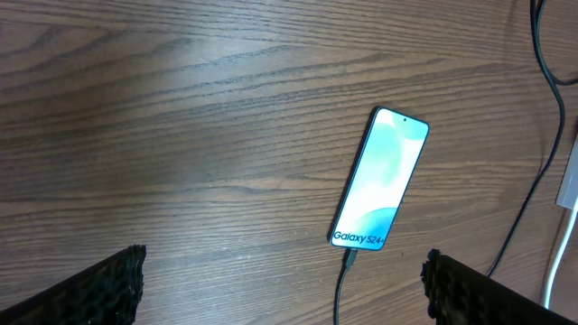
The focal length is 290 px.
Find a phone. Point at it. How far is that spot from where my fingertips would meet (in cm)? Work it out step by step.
Where the fingertips would meet: pixel (286, 267), depth: about 9.5 cm
Phone: pixel (396, 132), depth: about 30.8 cm
Ahead = object depth - fingertip depth = 30.8 - 9.5 = 21.3 cm
Right of the fingertips: about 11.2 cm
Down from the fingertips: about -6.6 cm
Straight-line distance = sqrt(ahead^2 + right^2 + down^2) = sqrt(21.3^2 + 11.2^2 + (-6.6)^2) = 25.0 cm
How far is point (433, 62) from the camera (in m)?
0.310
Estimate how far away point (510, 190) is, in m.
0.417
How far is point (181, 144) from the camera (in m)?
0.246
